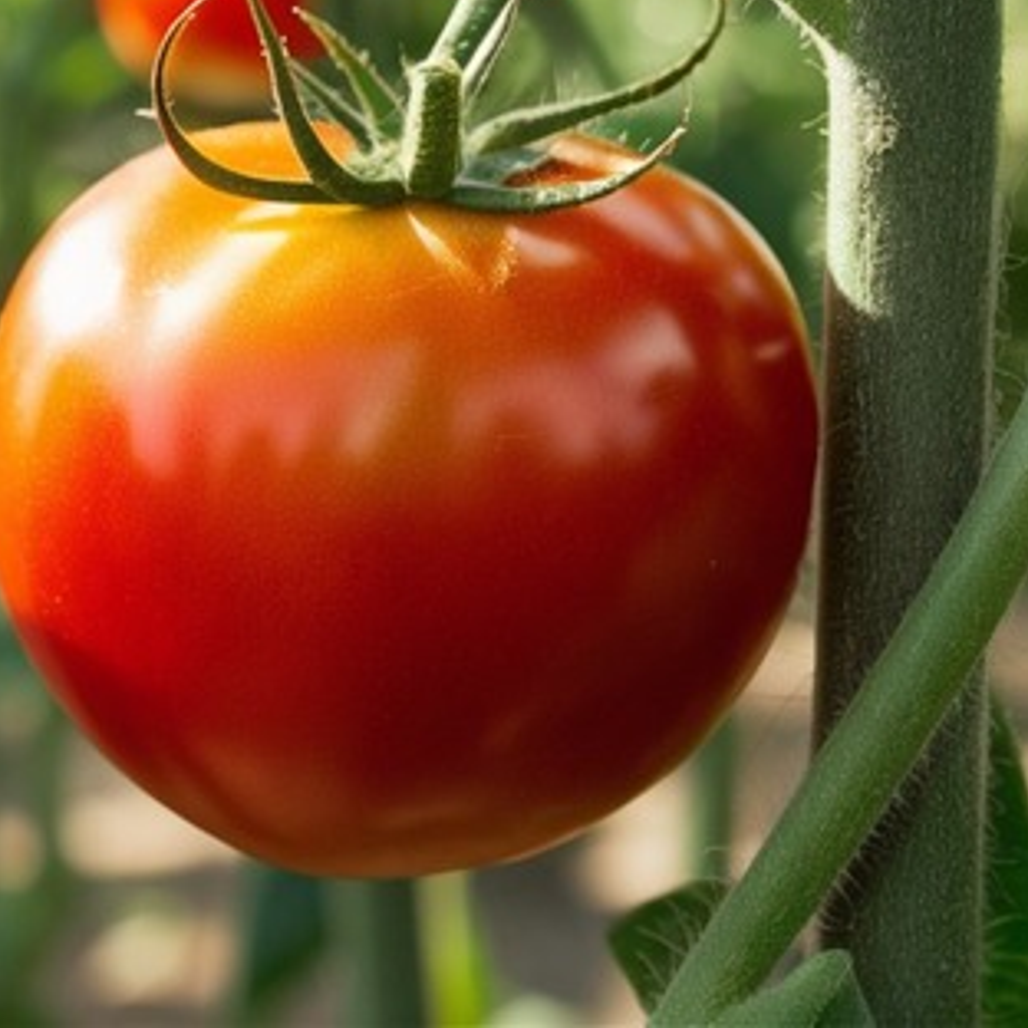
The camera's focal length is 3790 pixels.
Could you tell me how far apart the ripe red tomato near (x=397, y=499) and the green calyx near (x=410, y=120) really are (m)? No need to be exact. Return JSON.
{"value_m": 0.03}
